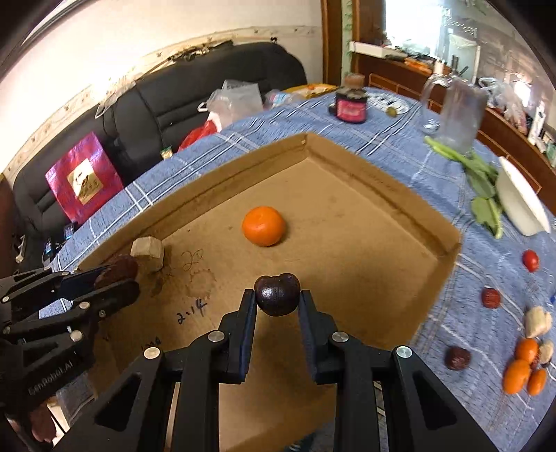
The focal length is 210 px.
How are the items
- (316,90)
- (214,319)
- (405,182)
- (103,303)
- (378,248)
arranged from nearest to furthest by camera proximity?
(103,303) < (214,319) < (378,248) < (405,182) < (316,90)

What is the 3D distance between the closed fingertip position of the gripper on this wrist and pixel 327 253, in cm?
6.5

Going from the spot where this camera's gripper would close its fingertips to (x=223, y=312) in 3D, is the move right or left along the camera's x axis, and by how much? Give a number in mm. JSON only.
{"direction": "left", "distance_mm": 39}

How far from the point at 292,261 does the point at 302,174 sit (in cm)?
11.3

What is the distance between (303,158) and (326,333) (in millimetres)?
219

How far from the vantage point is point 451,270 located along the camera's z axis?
0.114 m

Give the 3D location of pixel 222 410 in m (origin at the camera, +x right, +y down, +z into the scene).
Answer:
(-0.035, 0.115, 0.107)

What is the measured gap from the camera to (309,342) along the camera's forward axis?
77 millimetres

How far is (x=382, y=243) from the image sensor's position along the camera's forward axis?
0.570 ft

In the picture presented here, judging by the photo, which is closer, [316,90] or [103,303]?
[103,303]

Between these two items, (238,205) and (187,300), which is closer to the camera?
(187,300)

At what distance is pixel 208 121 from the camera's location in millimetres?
623

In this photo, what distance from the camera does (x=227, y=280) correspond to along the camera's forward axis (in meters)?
0.164

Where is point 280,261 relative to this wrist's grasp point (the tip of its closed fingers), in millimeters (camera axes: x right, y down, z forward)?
(4, -19, 41)

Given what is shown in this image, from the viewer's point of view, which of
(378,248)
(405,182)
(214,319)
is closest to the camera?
(214,319)

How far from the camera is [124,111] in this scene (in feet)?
2.145

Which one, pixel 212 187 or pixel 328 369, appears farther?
pixel 212 187

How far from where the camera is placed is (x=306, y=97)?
0.871 m

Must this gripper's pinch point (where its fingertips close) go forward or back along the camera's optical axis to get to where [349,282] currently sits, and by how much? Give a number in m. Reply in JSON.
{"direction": "forward", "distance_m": 0.027}

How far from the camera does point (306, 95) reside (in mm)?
887

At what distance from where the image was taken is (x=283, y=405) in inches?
4.28

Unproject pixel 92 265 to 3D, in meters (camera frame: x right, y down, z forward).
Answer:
(-0.181, 0.025, 0.154)

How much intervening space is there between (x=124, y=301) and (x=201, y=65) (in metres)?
1.096

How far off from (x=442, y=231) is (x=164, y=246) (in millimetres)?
258

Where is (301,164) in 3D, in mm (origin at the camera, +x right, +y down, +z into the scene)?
(33, -90, 245)

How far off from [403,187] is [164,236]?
9.18 inches

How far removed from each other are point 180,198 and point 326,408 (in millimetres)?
211
